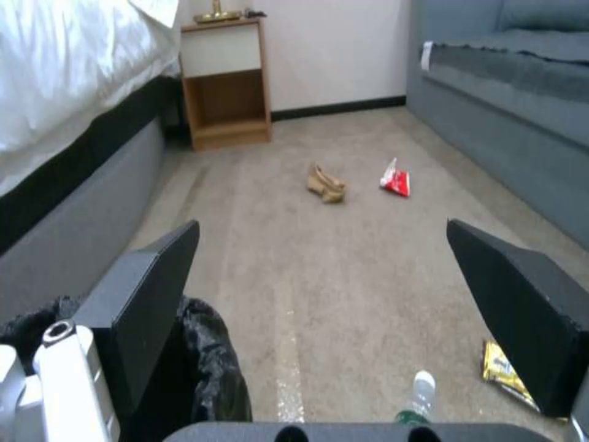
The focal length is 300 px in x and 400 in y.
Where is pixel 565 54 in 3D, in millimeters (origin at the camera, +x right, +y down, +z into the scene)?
(689, -324, 764)

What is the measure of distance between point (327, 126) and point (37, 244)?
4.421 feet

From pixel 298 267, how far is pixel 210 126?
106.4 cm

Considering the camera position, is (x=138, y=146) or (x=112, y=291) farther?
(x=138, y=146)

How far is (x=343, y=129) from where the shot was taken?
5.292 feet

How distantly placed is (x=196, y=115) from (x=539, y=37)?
1.477m

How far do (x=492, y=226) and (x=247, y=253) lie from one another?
682 millimetres

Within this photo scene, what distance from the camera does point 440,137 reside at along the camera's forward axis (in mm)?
1387

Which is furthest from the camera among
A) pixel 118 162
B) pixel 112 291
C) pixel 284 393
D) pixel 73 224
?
pixel 118 162

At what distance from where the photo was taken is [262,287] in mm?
728

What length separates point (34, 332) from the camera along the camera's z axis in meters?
0.273

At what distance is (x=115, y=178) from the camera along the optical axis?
89.3 centimetres

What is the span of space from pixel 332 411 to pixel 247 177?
34.52 inches

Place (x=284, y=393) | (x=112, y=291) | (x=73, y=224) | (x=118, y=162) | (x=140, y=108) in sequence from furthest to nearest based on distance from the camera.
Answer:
(x=140, y=108) → (x=118, y=162) → (x=73, y=224) → (x=284, y=393) → (x=112, y=291)

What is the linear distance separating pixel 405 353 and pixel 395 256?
251 mm

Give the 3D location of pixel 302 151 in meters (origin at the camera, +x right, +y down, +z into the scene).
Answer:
(0.029, -0.253, 1.409)

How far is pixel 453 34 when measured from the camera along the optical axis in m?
1.532

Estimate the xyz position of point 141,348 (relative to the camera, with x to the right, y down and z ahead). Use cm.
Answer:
(-4.6, 2.8, 9.0)

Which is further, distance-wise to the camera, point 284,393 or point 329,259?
point 329,259

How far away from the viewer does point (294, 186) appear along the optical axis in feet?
3.742

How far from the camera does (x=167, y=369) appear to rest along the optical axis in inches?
11.01

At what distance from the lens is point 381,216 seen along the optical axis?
0.926 metres

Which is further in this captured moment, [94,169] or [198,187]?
[198,187]
